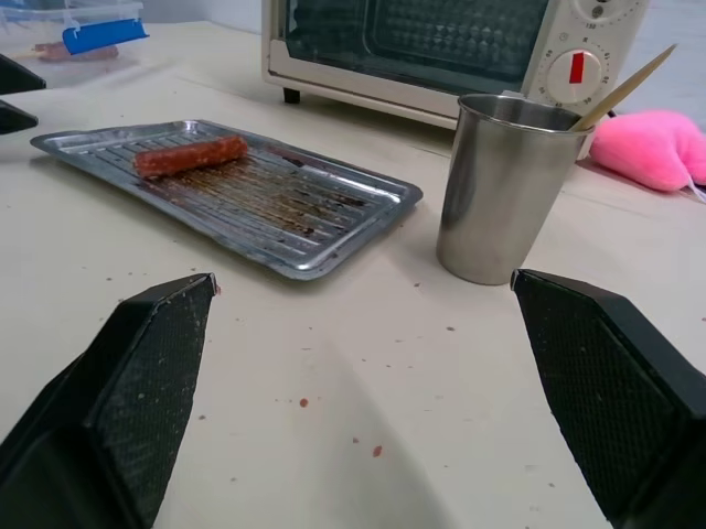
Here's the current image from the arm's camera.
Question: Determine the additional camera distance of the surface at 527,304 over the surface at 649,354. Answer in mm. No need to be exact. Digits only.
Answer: 35

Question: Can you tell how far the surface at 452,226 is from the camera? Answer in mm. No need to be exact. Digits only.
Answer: 240

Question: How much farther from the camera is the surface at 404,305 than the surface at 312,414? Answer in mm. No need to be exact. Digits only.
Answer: 63

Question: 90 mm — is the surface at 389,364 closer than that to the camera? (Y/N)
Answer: N

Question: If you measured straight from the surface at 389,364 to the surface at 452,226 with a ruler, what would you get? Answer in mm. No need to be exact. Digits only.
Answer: 92

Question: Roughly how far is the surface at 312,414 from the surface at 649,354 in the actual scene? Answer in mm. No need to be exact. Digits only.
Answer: 122

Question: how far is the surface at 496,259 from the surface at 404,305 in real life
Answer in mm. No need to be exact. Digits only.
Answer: 59

